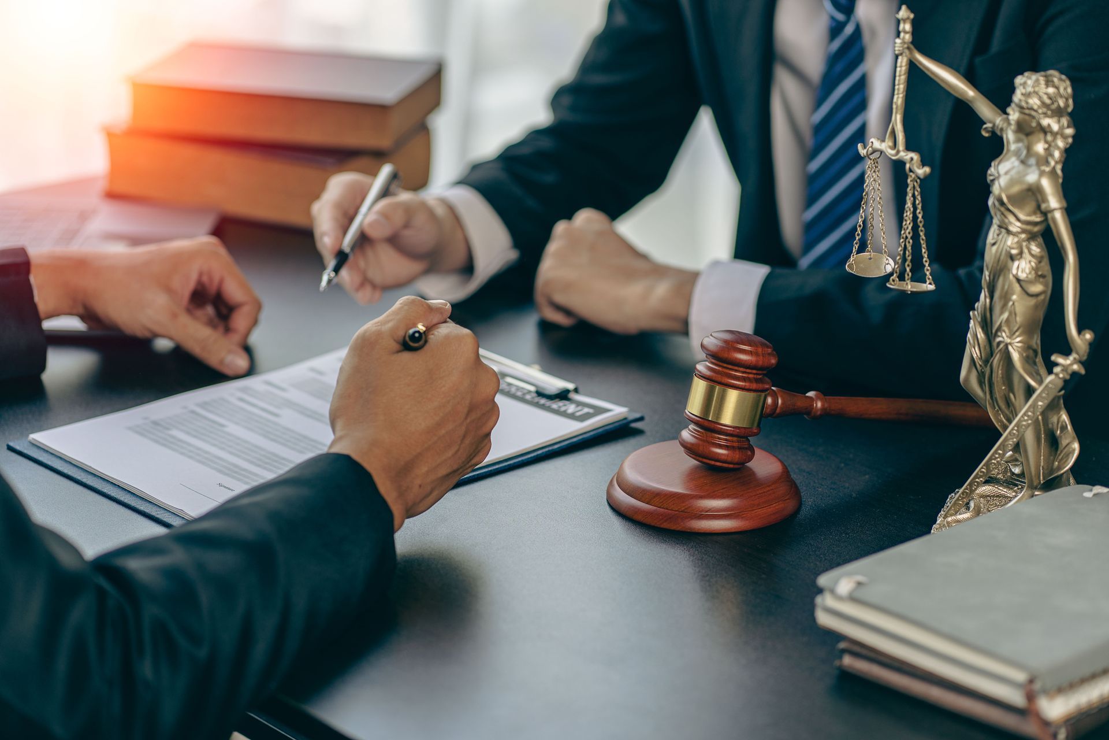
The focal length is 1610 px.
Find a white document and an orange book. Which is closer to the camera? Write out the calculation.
White document: at (270, 433), depth ≈ 91.5 cm
Orange book: at (246, 173), depth ≈ 138.8 cm
Depths: 91.5 < 138.8
Answer: white document
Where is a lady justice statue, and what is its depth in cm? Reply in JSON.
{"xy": [1016, 291], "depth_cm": 76.9}
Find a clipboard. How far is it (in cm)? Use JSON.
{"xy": [491, 469], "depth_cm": 87.5}
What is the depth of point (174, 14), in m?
1.747
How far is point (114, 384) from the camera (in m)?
0.996
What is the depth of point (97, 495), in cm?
84.1
